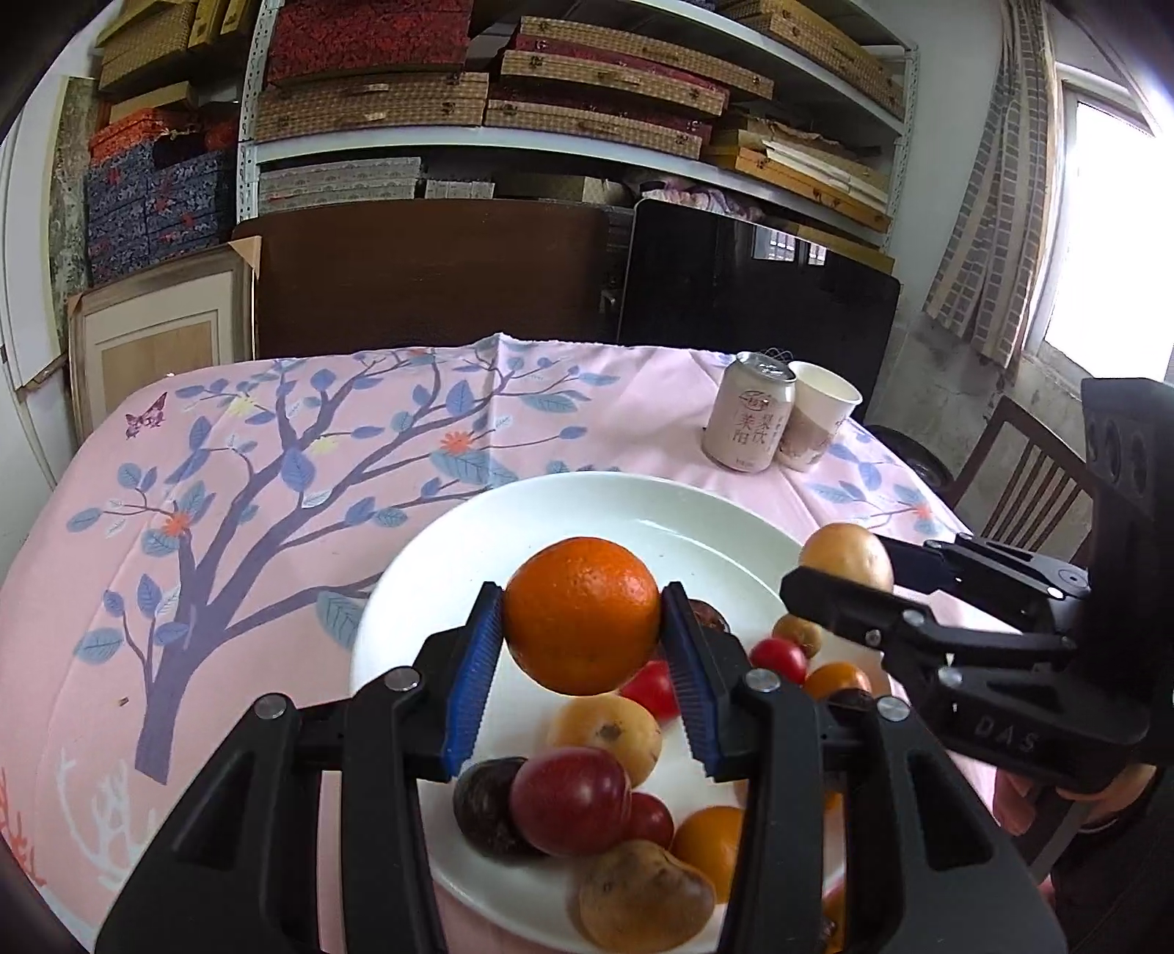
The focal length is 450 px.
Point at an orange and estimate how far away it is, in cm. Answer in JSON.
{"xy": [582, 615], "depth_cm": 10.6}
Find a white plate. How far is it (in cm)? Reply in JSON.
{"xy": [441, 558], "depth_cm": 21.3}
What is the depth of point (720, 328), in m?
1.06
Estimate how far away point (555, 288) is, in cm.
98.9
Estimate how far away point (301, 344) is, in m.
0.86
